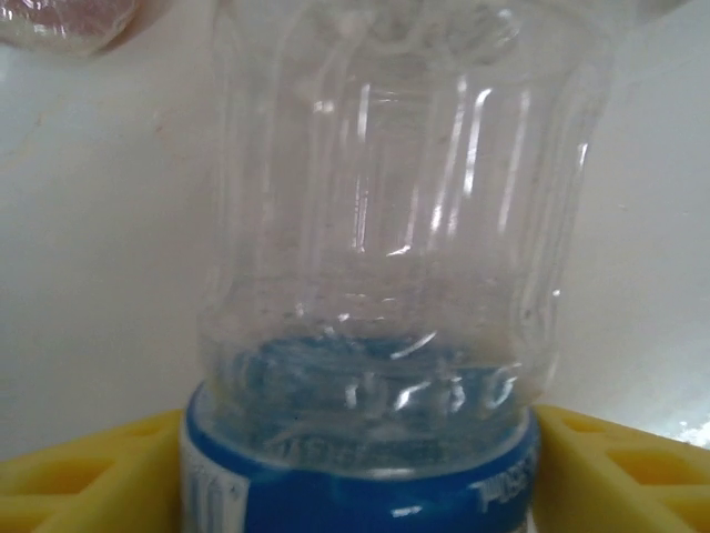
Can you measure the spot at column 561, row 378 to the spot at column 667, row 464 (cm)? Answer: approx. 4.1 cm
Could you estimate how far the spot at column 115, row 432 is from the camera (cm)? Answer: approx. 7.8 cm
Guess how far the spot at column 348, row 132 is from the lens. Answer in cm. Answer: approx. 12.4 cm
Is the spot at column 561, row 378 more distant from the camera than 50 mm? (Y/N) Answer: Y
